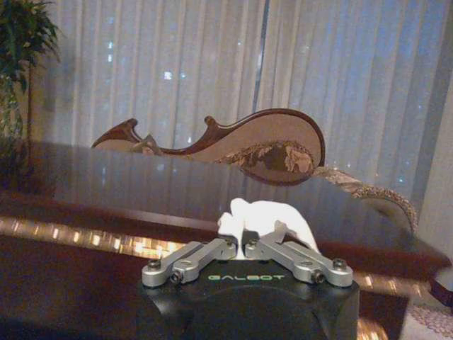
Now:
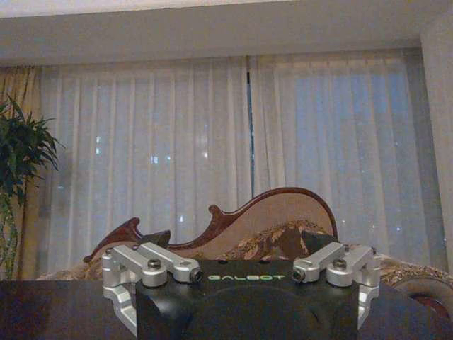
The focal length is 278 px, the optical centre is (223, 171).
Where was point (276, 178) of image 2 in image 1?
[280, 98]
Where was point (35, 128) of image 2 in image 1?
[33, 11]
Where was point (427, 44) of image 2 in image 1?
out of view
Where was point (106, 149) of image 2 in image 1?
[111, 48]
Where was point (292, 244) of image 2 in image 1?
[276, 161]
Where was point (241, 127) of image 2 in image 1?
[252, 40]
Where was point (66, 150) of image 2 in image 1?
[70, 43]
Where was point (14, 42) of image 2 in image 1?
out of view
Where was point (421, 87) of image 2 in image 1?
out of view
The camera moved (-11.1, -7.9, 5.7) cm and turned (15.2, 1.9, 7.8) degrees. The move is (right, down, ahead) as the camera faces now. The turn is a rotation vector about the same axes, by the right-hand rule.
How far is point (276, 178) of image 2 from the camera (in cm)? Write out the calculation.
Match in image 1: (280, 98)
Lens distortion: small
Corrected for the turn = (280, 98) rotated by (-15.2, -1.9, -7.8) degrees = (263, 167)
Disparity in x = 263 − 276 = -13 px
Pixels from centre = 263 − 223 = 40 px
Depth = (focal length × move right − pixels from centre × move ahead) / disparity = (278 × (-11.1) − 40 × 5.7) / (-13) = (-3085.8 − 228) / (-13) = -3313.8 / (-13) = 254.9 cm
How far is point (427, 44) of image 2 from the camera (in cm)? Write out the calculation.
Match in image 1: out of view, so can't triangulate
Depth ≈ 206.7 cm
